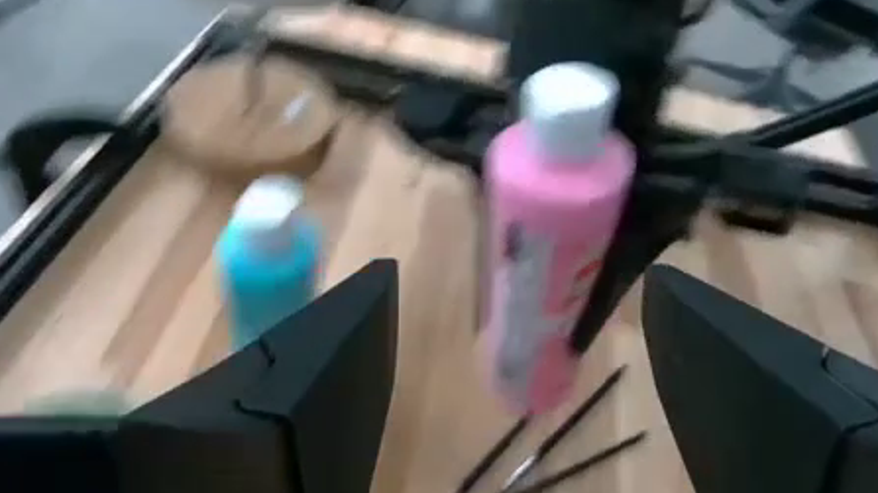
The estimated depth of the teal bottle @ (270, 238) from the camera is 29.9 cm.
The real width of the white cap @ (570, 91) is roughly 3.0 cm.
